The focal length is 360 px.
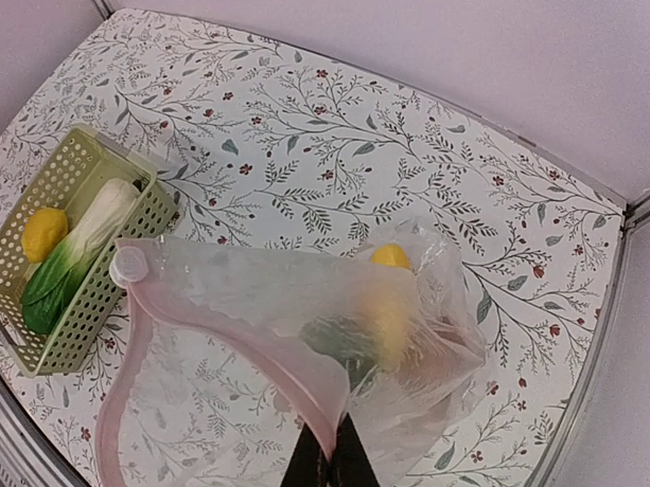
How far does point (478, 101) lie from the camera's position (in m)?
0.453

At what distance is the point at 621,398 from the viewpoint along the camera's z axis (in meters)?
0.300

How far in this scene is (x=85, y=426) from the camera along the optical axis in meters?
0.353

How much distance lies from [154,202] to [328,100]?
0.900 ft

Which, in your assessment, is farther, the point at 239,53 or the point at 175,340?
the point at 239,53

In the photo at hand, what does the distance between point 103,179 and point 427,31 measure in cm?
50.4

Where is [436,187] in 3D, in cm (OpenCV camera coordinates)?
(13.7, -6.8, 42.8)

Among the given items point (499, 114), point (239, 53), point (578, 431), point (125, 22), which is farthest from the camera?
point (125, 22)

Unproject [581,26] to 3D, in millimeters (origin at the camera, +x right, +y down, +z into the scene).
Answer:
(274, -230, 269)

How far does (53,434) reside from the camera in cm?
34.7

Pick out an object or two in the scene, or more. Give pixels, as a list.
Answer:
- transparent crinkly plastic zip-top bag (248, 294)
- pinkish zipper strip (238, 342)

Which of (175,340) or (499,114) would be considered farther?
(499,114)

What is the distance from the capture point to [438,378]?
0.305 meters

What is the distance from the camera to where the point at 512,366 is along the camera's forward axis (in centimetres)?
35.0

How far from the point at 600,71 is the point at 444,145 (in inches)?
8.99

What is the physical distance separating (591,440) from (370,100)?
539 millimetres

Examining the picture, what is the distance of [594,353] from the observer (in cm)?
34.8

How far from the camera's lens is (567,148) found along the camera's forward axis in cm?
42.3
